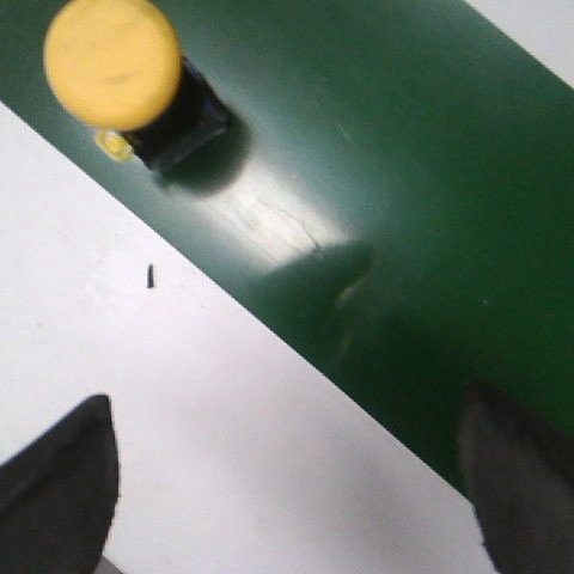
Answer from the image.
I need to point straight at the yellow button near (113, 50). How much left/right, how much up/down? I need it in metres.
0.042 metres left; 0.071 metres up.
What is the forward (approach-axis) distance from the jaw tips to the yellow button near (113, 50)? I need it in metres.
0.047 metres.
